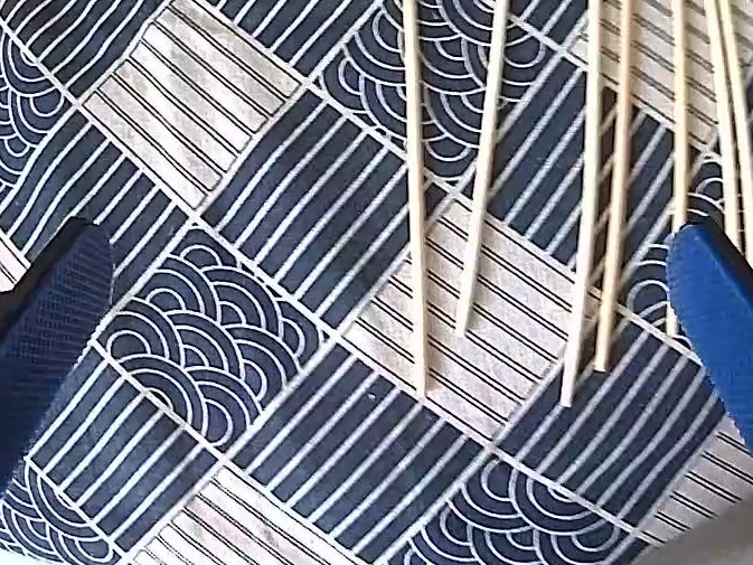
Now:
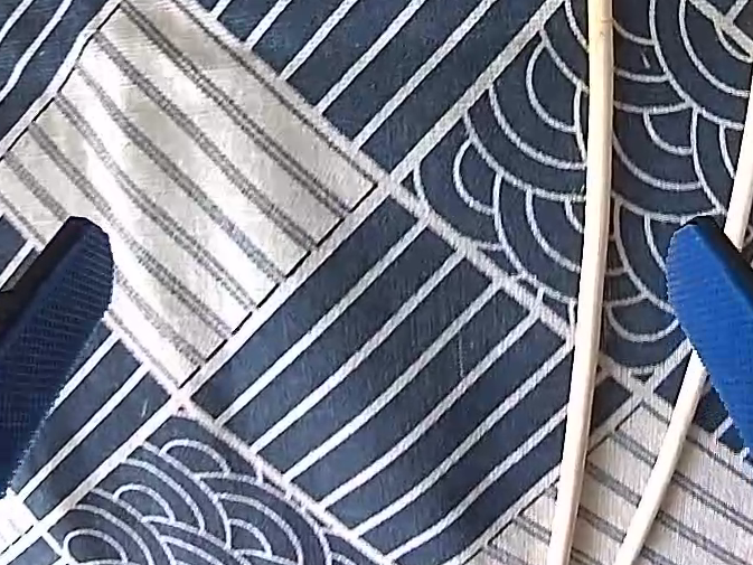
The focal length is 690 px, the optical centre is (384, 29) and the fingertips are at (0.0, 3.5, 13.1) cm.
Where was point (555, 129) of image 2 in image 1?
[390, 51]
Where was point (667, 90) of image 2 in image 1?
[448, 29]
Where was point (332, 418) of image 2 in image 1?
[279, 215]
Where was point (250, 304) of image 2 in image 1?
[235, 152]
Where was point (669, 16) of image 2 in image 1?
out of view
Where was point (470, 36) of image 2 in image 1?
[346, 10]
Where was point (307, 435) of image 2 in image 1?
[265, 230]
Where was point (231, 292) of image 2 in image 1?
[225, 148]
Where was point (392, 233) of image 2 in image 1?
[309, 107]
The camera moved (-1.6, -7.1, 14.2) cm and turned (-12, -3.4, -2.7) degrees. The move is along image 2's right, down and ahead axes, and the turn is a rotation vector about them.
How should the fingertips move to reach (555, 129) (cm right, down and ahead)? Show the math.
Match in image 1: (390, 51)
Lens distortion: small
With the camera's turn undone = (390, 51) rotated by (12, 3.4, 2.7) degrees = (434, -94)
Disparity in y = -94 - 129 = -223 px
Pixels from centre = -94 - 29 = -123 px
Depth = (focal length · move down - pixels from centre · move ahead) / disparity = (690 · (-7.1) - (-123) · 14.2) / (-223) = (-4899 - (-1746.6)) / (-223) = -3152.4 / (-223) = 14.1 cm
Right of the camera = (x - centre x) · depth / focal length = (555 - 384) · 14.1 / 690 = 3.5 cm
Down from the camera = (y - centre y) · depth / focal length = (129 - 29) · 14.1 / 690 = 2.0 cm
From the fingertips = (right, down, depth) - fingertips = (3.5, 2.0, 14.1) - (0.0, 3.5, 13.1) = (3.5, -1.5, 1.0) cm
Between the fingers? maybe
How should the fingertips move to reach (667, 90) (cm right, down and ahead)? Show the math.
Match in image 1: (448, 29)
Lens distortion: noticeable, but triangulation still works here
With the camera's turn undone = (448, 29) rotated by (12, 3.4, 2.7) degrees = (495, -114)
Disparity in y = -114 - 90 = -204 px
Pixels from centre = -114 - 29 = -143 px
Depth = (focal length · move down - pixels from centre · move ahead) / disparity = (690 · (-7.1) - (-143) · 14.2) / (-204) = (-4899 - (-2030.6)) / (-204) = -2868.4 / (-204) = 14.1 cm
Right of the camera ≈ 6.2 cm
Down from the camera ≈ 1.3 cm
From the fingertips = (right, down, depth) - fingertips = (6.2, 1.3, 14.1) - (0.0, 3.5, 13.1) = (6.2, -2.2, 1.0) cm
Between the fingers? no
